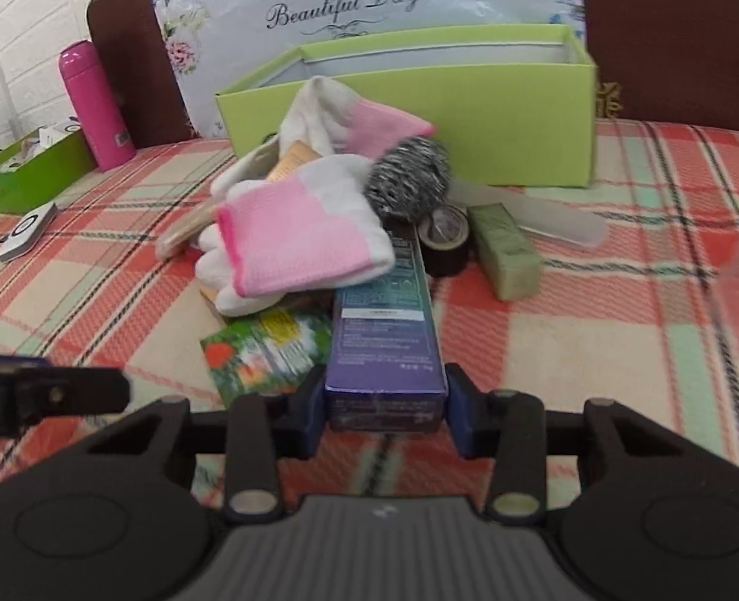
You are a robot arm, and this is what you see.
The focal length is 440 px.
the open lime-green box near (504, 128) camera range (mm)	265
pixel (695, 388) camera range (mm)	156
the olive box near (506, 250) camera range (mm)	215
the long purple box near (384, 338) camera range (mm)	141
